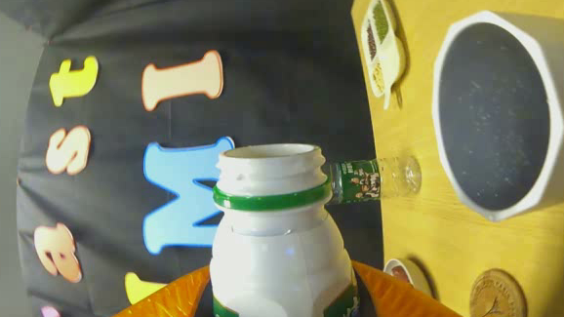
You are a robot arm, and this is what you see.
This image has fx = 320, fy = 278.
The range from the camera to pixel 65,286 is 83 cm.
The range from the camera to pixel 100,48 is 96 cm.
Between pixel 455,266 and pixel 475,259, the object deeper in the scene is pixel 455,266.
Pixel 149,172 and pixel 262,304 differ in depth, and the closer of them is pixel 262,304.
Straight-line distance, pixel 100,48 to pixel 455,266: 123 cm.
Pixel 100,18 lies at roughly 89 cm from the camera.
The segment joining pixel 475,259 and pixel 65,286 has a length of 116 cm.
